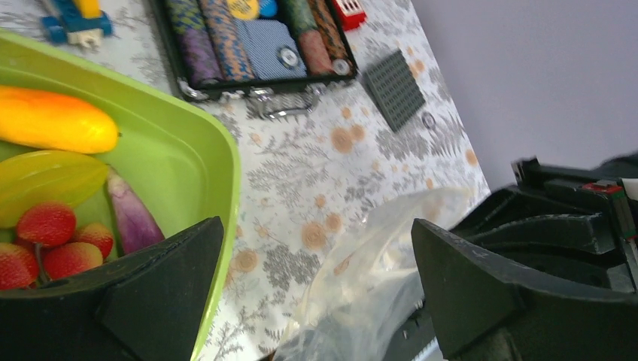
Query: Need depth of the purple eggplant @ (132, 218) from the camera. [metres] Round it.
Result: Approx. 0.32 metres.
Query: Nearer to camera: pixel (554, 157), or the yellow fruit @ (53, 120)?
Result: The yellow fruit @ (53, 120).
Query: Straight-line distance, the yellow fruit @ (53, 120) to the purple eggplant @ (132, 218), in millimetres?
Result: Approx. 110 millimetres.
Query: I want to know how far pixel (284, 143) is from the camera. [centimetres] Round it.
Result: Approx. 48 centimetres.
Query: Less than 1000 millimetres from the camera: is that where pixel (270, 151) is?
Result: Yes.
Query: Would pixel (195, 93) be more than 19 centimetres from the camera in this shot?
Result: Yes.
